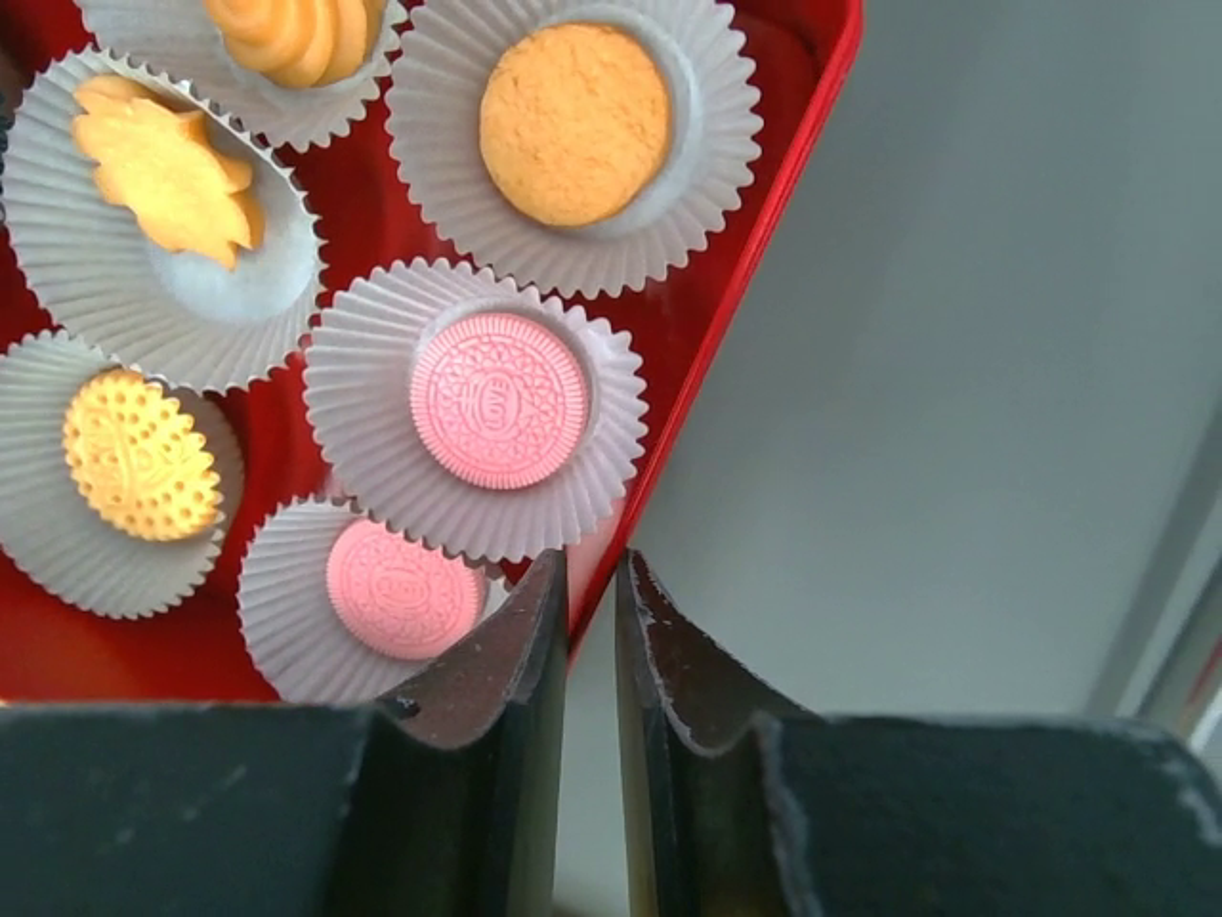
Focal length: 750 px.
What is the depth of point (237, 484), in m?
0.195
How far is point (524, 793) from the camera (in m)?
0.066
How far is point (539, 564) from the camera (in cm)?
13.3
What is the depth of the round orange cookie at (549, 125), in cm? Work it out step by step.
True size ≈ 3.7 cm
Edge pixels: (480, 125), (669, 125)
Size in the image = 669 - 480 = 189 px
Distance from the camera = focal length * true size / size in the image = 750 * 3.7 / 189 = 14.7 cm
